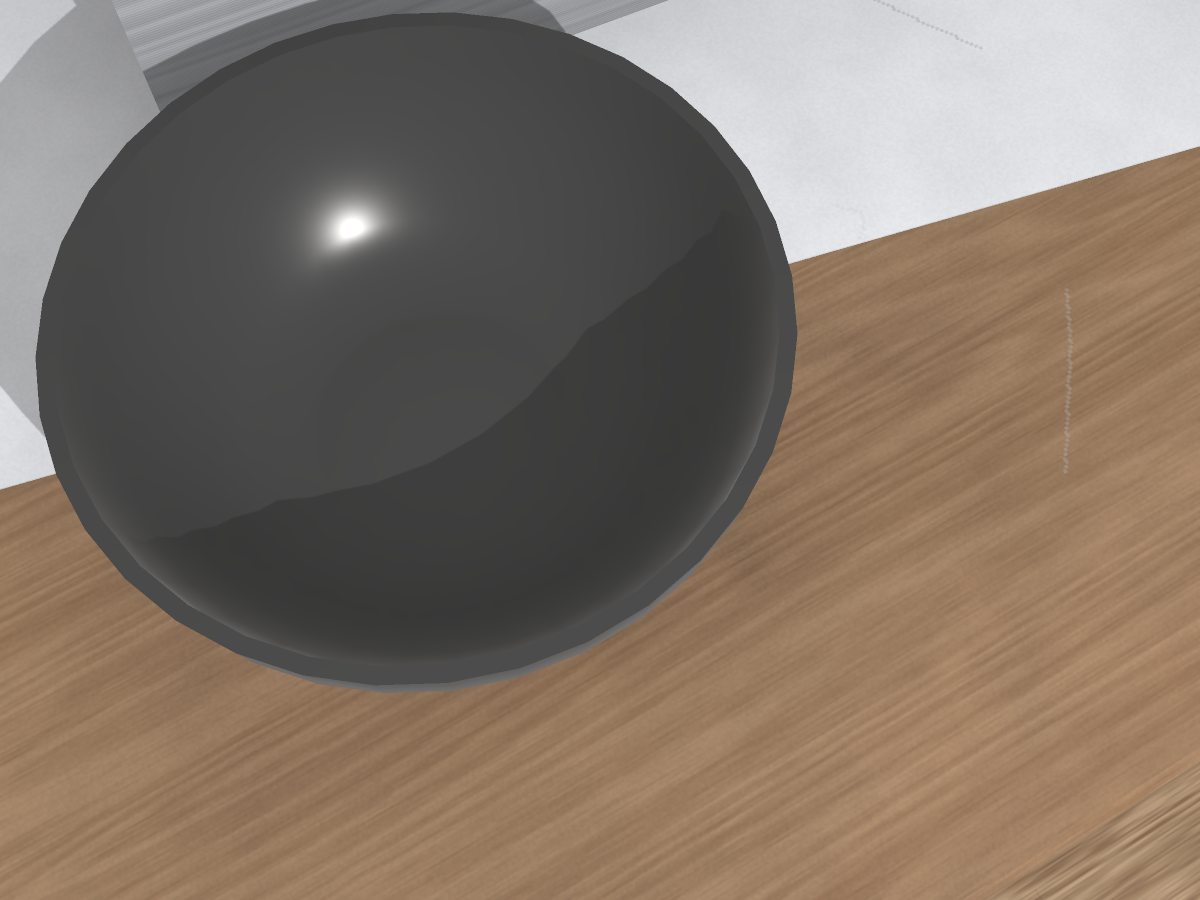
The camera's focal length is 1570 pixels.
**Question:** How far does the bowl at (417,351) lie from the point of view of this shot, in cm?
**Answer:** 31.0

**Question:** how far is it point (187,124) to the bowl at (417,351)
[cm]
**Answer:** 6.1

**Question:** Does point (936,134) lie farther from the camera than point (187,124)? Answer yes or no.
**Answer:** Yes.

**Question:** What's the depth of point (267,486) in this frame, in cm?
**Answer:** 29.7

**Question:** If you stretched a string from point (134,36) straight to point (936,134), how long would it be, in cm?
**Answer:** 16.4

**Question:** What distance is there between point (309,717) and point (552,161), in cm?
**Answer:** 11.5

